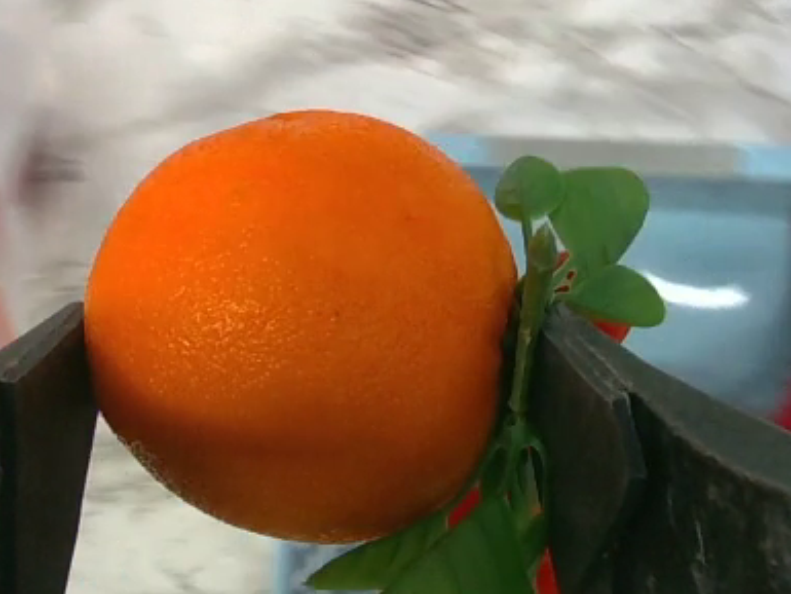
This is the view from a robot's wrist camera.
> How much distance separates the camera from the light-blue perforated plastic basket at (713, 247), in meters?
Roughly 0.330 meters from the viewpoint.
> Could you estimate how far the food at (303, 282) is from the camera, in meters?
I'd say 0.113 meters.
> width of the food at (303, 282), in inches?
Somewhere near 2.6 inches.
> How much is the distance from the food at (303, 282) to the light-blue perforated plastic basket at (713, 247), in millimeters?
Around 267 millimeters.
